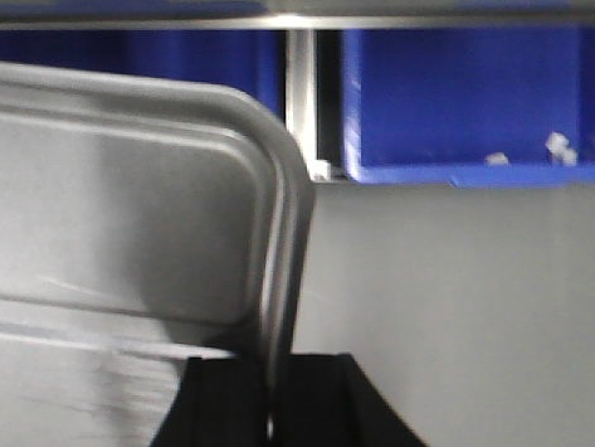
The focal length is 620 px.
Of point [590, 47] and point [108, 418], the one farther from the camera is point [590, 47].
Checking point [466, 246] against point [249, 285], the farther from the camera turns out to be point [466, 246].
Judging by eye, point [131, 117] is 12.6 centimeters from the camera.
The scene depth at point [126, 202] is 13.3 centimeters.
Taking depth into account, point [249, 285] and point [131, 117] are 4.2 centimeters apart.
Point [257, 246] sits 12.8 centimeters from the camera.
